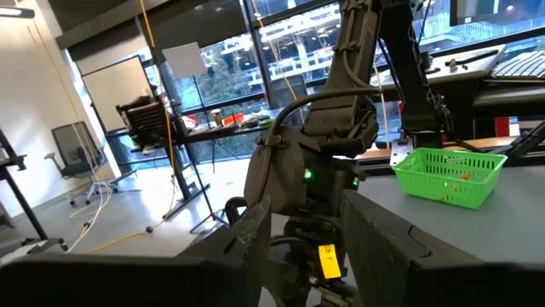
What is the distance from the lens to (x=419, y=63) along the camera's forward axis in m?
0.475

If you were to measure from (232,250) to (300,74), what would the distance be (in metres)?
3.385

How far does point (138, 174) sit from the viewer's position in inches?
155.35

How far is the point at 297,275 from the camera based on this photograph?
0.745ft

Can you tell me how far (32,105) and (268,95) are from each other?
2.989m

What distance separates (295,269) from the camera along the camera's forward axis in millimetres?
228

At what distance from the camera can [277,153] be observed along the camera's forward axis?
0.246 metres

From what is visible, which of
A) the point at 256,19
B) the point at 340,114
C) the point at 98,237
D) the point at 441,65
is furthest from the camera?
the point at 256,19

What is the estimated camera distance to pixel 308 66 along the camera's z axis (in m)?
3.240

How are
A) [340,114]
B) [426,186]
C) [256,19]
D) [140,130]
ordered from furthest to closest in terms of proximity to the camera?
[256,19] → [140,130] → [426,186] → [340,114]

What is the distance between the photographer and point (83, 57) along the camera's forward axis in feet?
12.011

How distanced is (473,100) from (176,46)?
339.8 cm

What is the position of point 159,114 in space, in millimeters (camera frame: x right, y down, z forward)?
(-924, -332, 2200)

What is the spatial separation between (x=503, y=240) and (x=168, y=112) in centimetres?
221.1

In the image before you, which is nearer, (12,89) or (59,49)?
(12,89)

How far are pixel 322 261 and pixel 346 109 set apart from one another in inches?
6.16

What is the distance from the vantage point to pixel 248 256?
2.60 inches

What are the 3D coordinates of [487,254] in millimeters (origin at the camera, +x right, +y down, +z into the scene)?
(275, 127, 352)

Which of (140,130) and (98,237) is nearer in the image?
(140,130)

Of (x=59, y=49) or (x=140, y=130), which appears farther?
(x=59, y=49)

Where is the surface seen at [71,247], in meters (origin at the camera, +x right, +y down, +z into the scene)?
(-1.970, 0.884, 2.632)

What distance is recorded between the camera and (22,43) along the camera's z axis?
3383 millimetres

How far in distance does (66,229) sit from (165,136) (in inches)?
74.77
